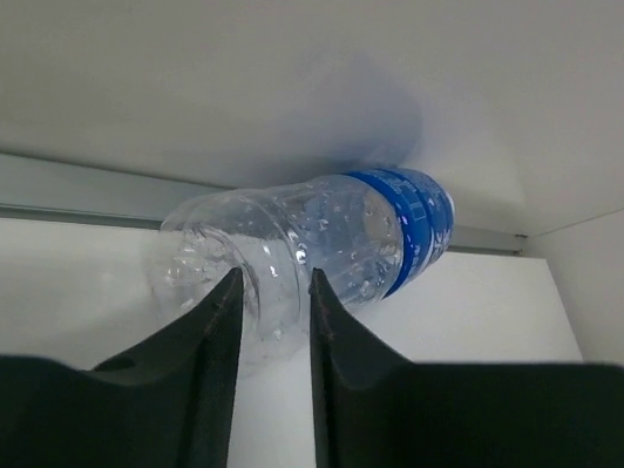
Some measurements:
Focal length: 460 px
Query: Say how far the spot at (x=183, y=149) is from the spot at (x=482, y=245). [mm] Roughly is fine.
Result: 391
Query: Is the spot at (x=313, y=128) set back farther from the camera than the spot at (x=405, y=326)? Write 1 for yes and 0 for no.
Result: 0
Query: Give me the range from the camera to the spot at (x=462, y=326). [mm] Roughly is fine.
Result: 359
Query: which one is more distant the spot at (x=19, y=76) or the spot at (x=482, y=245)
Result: spot at (x=482, y=245)
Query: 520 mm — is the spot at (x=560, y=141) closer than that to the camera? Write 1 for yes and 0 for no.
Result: 1
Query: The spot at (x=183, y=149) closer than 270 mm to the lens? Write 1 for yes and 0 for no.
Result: 1
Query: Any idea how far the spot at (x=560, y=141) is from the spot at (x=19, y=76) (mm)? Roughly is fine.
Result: 290
